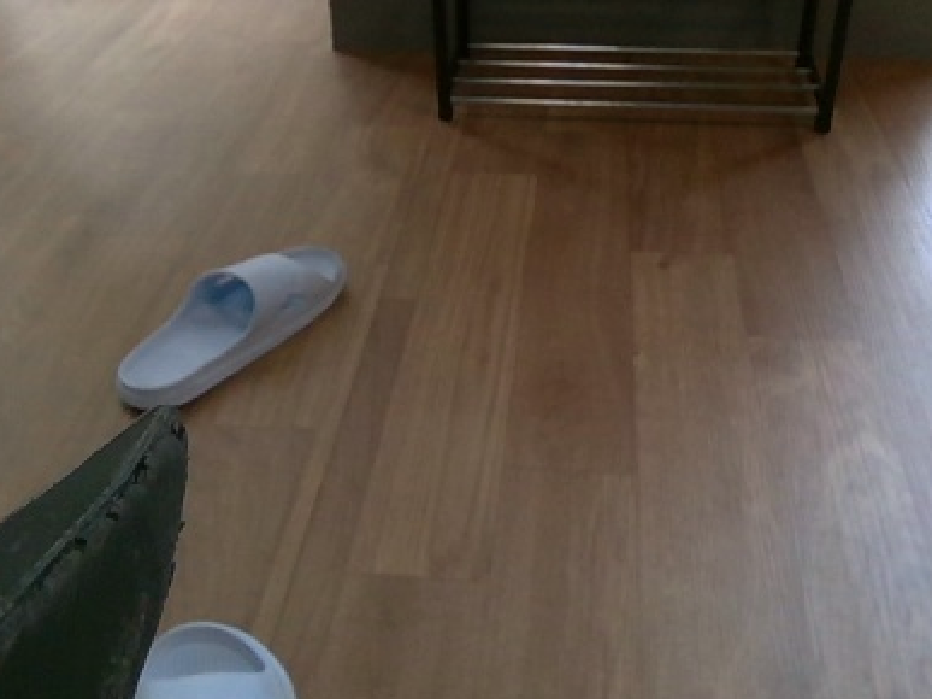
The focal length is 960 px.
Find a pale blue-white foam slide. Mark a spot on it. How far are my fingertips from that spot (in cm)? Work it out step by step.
Where the fingertips would meet: at (581, 439), depth ≈ 10.0 cm
Pale blue-white foam slide: at (242, 309), depth ≈ 86.9 cm
Forward = object depth - fingertip depth = 86.9 - 10.0 = 76.9 cm
Right of the fingertips ≈ -24.7 cm
Down from the fingertips ≈ 5.5 cm
Straight-line distance = √(forward² + right² + down²) = √(76.9² + (-24.7)² + 5.5²) = 81.0 cm
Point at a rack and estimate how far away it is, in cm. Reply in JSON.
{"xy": [571, 78], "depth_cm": 136.3}
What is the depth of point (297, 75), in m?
1.406
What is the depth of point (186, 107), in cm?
131.0
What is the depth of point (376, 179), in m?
1.152
